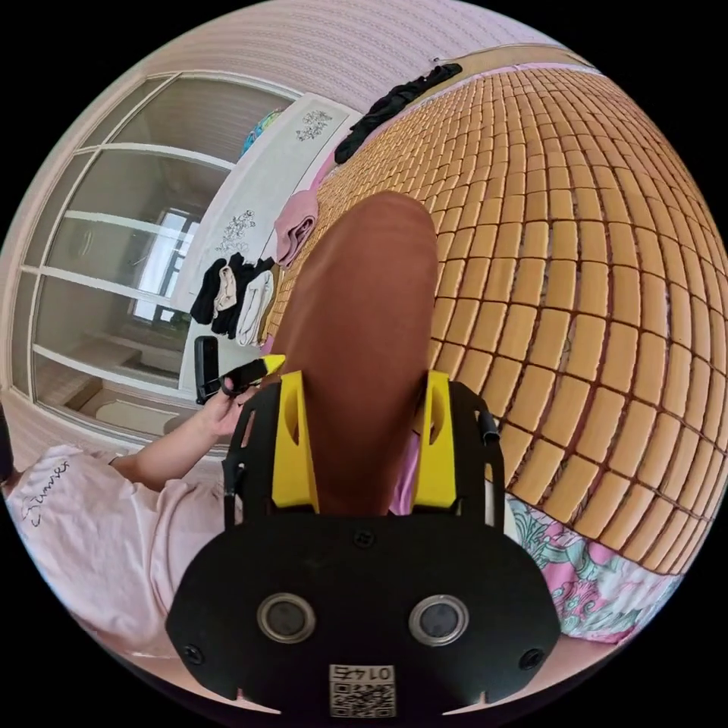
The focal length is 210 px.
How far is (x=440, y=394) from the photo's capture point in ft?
0.307

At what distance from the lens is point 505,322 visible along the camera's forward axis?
0.119 metres

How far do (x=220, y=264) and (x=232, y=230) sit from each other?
465 mm

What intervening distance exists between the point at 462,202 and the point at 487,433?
0.707 ft

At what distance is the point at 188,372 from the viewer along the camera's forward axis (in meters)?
1.010

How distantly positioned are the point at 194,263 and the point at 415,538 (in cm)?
127.1

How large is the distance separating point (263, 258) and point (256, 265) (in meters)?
0.390

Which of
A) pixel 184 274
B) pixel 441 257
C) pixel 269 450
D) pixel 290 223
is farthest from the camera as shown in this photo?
pixel 184 274

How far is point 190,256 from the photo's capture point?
75.1cm

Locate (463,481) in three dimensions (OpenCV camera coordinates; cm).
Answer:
(3.3, 3.6, 6.2)

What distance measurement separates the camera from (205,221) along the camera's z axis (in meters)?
0.732

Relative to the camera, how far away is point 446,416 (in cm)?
8.4

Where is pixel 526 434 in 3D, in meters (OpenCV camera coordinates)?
(0.091, 0.034, 0.097)

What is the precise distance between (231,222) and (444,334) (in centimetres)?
123.0

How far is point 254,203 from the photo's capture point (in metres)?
0.818

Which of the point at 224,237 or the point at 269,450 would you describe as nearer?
the point at 269,450

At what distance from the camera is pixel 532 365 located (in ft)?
0.333

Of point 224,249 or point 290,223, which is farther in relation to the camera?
point 224,249

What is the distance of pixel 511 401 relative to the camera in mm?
108

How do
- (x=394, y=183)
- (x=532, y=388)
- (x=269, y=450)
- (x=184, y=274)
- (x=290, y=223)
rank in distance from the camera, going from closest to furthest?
1. (x=269, y=450)
2. (x=532, y=388)
3. (x=394, y=183)
4. (x=290, y=223)
5. (x=184, y=274)

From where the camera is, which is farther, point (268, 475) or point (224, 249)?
point (224, 249)

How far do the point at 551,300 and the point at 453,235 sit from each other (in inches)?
4.35

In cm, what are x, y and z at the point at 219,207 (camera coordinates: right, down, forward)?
(-75.7, -85.7, 74.1)
